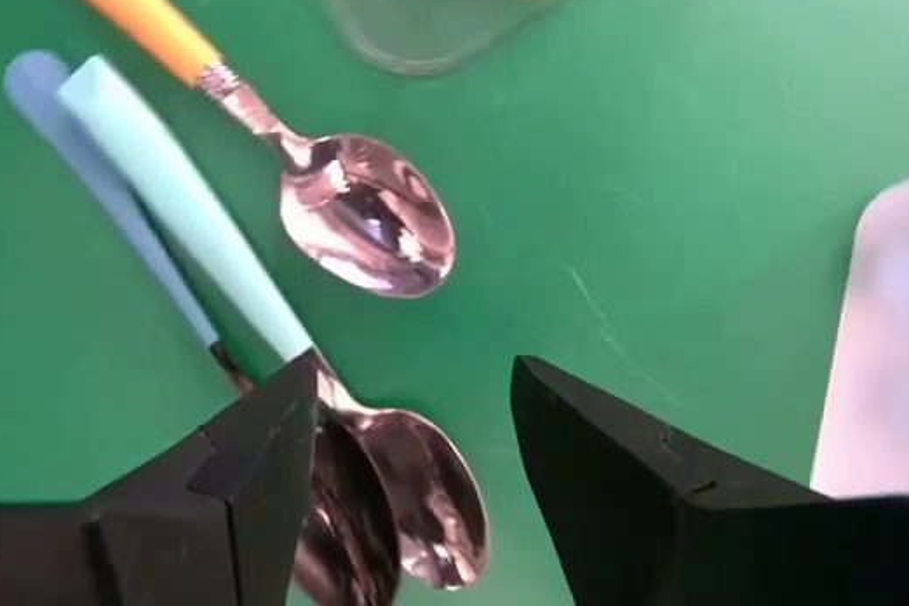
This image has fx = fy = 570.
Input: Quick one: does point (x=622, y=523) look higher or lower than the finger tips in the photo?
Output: lower
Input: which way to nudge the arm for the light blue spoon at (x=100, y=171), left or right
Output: left
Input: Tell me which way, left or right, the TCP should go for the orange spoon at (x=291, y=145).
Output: left
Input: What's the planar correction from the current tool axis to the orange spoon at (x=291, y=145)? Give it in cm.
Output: left by 3.7, up by 3.5
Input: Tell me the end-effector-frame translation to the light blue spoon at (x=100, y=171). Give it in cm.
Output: left by 9.9, up by 2.7, forward by 8.7
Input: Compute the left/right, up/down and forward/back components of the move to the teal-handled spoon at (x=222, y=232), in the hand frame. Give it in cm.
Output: left by 5.8, up by 1.1, forward by 7.4
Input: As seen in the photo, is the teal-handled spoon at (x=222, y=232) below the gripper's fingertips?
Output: no
